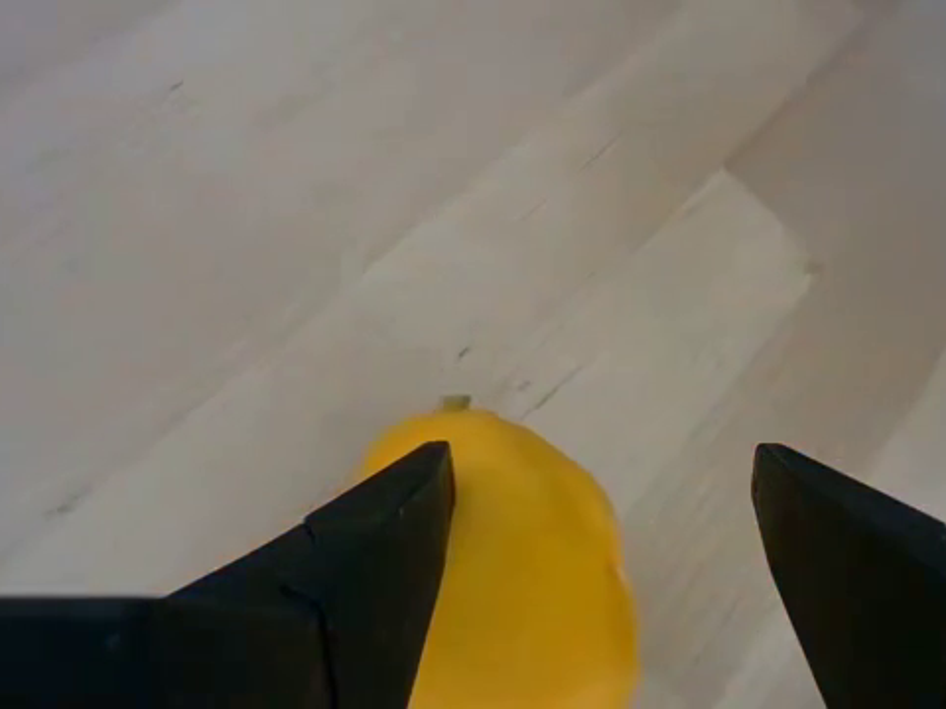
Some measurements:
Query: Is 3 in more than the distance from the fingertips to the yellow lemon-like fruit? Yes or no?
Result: yes
